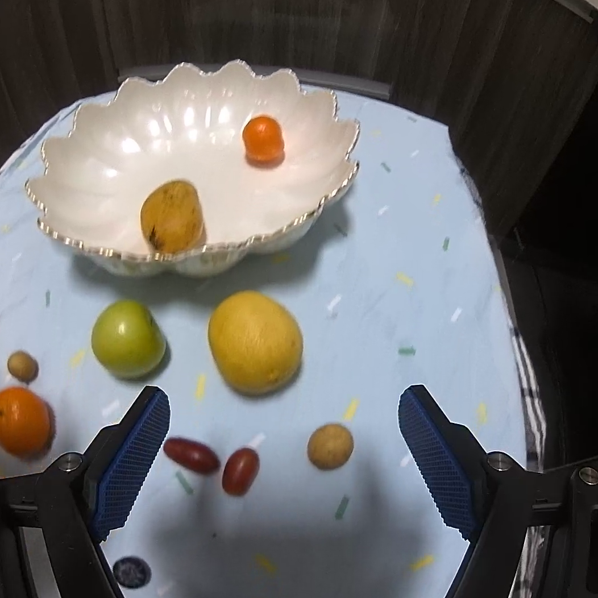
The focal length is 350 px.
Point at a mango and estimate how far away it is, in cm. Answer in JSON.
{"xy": [172, 216], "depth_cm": 23.7}
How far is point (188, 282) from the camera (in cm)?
25.8
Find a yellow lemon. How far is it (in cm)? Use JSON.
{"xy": [254, 342], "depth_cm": 18.3}
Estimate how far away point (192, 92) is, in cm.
33.7
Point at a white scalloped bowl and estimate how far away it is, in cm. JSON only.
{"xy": [97, 159], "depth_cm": 30.0}
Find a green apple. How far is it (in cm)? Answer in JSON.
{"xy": [128, 339], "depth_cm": 18.9}
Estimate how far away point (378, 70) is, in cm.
55.3
